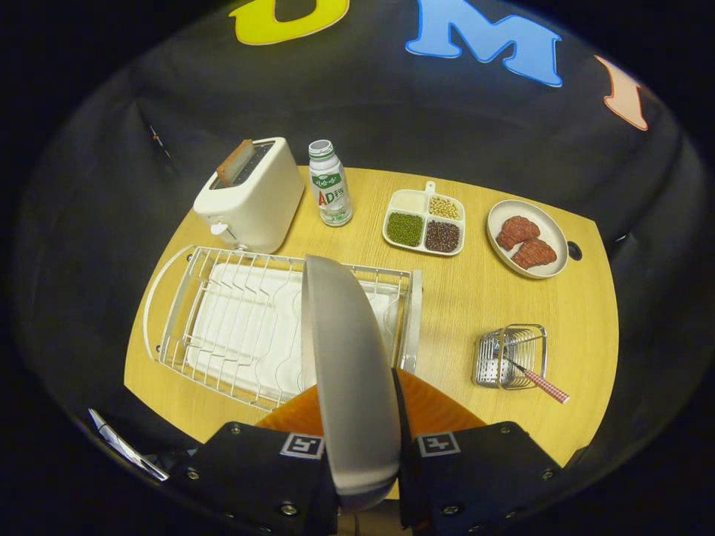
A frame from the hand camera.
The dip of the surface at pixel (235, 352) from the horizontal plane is 1°.
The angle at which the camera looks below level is 64°.
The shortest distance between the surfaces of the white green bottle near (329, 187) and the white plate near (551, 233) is 25.5 cm.
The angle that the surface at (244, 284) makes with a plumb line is 88°.
